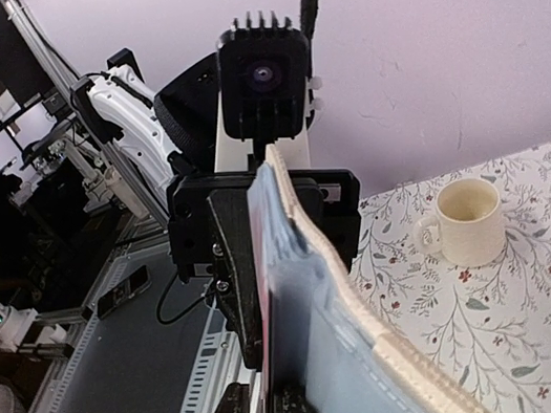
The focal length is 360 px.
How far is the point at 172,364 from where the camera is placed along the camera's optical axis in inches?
21.41

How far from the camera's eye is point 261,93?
0.464ft

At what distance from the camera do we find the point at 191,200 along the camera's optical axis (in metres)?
0.170

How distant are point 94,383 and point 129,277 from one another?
0.277m

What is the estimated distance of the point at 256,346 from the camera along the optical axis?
11.1cm

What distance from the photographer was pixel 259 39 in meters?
0.124

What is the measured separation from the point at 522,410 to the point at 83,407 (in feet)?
2.297

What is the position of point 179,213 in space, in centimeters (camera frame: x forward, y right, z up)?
(17.3, -4.7, -0.3)

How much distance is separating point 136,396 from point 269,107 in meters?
0.567

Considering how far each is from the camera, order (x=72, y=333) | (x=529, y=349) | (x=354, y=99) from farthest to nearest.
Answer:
1. (x=72, y=333)
2. (x=354, y=99)
3. (x=529, y=349)

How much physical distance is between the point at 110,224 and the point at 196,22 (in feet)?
10.258

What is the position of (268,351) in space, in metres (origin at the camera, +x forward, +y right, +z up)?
(0.085, -0.002, -0.036)

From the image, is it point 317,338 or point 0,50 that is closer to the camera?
point 317,338

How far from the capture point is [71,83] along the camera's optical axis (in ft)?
2.049

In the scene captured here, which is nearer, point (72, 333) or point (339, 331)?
point (339, 331)

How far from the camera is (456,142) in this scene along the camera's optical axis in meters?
0.632

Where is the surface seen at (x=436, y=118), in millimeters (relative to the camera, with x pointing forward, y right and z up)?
(611, 301, 163)

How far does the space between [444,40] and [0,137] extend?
157.37 inches

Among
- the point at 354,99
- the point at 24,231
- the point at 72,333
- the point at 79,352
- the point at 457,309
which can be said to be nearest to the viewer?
the point at 457,309

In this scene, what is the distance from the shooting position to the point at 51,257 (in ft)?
9.813

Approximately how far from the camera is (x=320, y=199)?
0.165m

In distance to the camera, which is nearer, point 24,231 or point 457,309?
point 457,309

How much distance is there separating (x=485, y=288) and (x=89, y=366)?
2.400 feet
